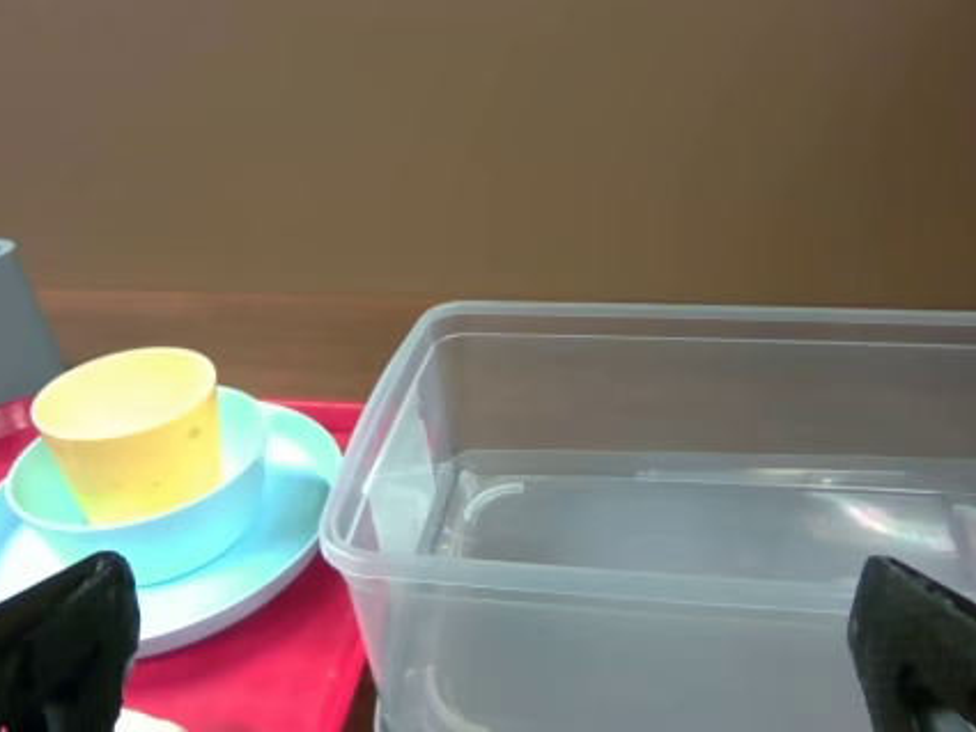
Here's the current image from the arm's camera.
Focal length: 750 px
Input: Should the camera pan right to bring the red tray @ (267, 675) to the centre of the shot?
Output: no
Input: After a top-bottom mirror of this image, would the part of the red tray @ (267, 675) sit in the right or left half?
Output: left
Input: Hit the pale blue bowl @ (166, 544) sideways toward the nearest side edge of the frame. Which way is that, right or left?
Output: left
